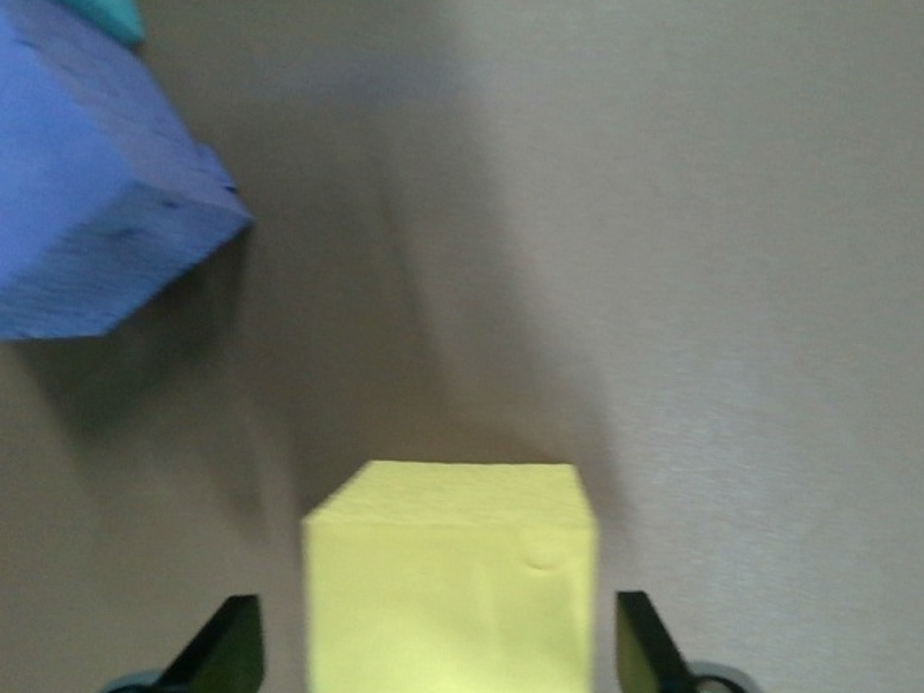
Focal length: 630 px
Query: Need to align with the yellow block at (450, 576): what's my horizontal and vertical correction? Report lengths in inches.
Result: 0.2 inches to the right, 1.0 inches up
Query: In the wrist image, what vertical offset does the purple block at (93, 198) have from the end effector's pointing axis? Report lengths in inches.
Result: 3.9 inches up
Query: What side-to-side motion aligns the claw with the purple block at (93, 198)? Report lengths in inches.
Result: 2.7 inches to the left
